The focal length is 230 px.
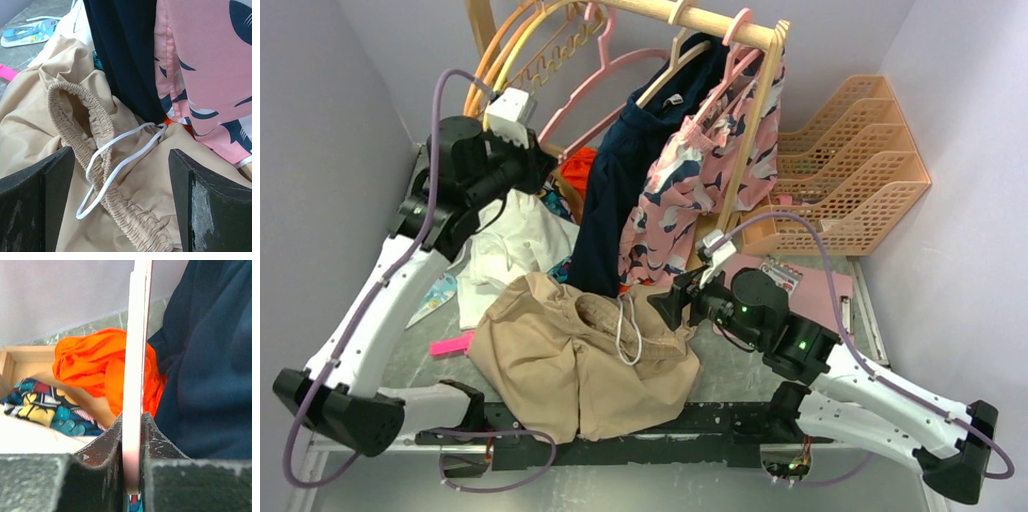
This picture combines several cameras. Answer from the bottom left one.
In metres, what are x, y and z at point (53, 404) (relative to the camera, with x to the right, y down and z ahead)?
(-0.132, 0.034, 0.436)

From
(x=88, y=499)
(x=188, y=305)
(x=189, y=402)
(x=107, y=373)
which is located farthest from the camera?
(x=107, y=373)

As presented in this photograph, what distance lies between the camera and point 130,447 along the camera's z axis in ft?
0.283

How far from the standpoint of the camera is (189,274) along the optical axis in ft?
1.462

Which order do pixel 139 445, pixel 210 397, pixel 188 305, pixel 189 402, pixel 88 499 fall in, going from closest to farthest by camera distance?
pixel 88 499, pixel 139 445, pixel 210 397, pixel 189 402, pixel 188 305

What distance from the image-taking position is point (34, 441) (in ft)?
1.187

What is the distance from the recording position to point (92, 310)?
0.609 metres

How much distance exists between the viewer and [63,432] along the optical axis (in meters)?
0.412

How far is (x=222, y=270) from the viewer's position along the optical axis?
0.850 ft

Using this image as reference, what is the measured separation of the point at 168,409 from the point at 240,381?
9.29 inches

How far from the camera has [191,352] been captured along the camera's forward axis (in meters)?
0.293

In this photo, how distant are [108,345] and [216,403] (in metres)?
0.313

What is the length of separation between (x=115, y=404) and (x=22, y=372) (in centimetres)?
24.5

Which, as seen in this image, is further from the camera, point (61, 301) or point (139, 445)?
point (61, 301)

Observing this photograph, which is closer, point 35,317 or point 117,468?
point 117,468

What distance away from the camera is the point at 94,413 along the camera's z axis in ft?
1.658

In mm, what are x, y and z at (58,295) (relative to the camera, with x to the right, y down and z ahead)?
(-150, -205, 534)

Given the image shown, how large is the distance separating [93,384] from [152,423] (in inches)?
14.53

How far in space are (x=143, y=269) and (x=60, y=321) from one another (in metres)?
0.536

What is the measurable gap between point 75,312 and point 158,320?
0.230 metres

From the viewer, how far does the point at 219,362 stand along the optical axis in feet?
0.779

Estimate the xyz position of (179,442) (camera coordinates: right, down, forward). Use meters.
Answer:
(0.086, 0.089, 0.356)

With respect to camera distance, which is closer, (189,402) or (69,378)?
(189,402)
